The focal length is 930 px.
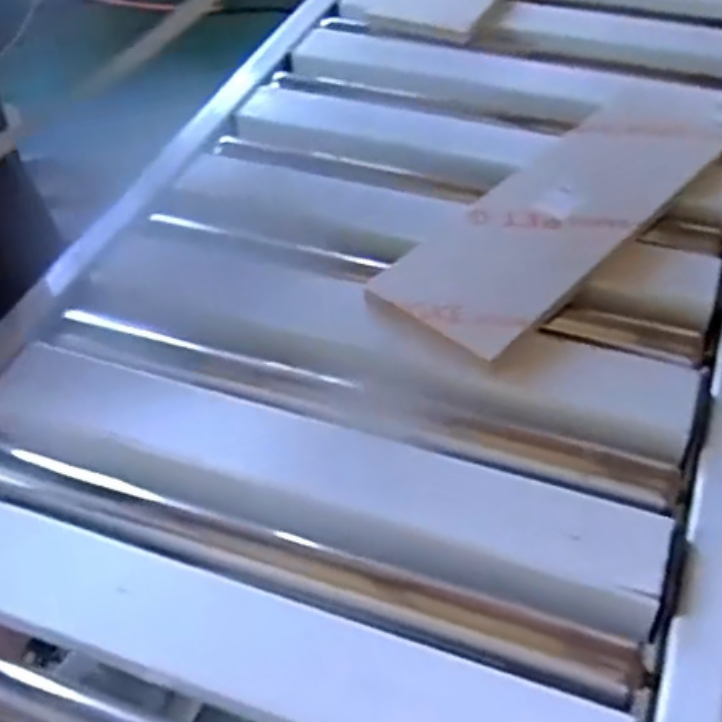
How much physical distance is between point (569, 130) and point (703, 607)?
2.046ft

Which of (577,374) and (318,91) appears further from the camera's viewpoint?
(318,91)

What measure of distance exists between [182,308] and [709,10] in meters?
0.95

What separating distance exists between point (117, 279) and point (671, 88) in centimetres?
72.5

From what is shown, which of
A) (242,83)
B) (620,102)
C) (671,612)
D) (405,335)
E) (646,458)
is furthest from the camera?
(242,83)

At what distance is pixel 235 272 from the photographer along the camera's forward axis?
0.96m

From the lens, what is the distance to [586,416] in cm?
79.2

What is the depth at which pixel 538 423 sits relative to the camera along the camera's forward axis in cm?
79.1

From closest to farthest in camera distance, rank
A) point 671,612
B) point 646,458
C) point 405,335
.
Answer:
point 671,612 < point 646,458 < point 405,335

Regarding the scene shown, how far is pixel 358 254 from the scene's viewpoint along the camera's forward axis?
961mm

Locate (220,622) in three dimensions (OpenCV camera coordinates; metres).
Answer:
(-0.102, 0.191, 0.696)

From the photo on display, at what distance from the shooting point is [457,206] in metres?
1.00

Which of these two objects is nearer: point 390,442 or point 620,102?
point 390,442

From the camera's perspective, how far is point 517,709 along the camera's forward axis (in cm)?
65.7

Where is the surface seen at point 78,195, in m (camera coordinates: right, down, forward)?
(-0.779, -0.459, 2.583)

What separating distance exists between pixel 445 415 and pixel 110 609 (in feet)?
1.01

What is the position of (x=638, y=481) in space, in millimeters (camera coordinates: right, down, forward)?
(229, 100, 768)

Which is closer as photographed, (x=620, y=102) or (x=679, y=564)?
(x=679, y=564)

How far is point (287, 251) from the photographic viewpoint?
97.5 centimetres

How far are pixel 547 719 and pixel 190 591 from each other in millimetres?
270

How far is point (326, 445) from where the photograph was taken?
2.682 feet

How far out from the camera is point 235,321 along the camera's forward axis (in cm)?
92.4

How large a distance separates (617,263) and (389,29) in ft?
1.86
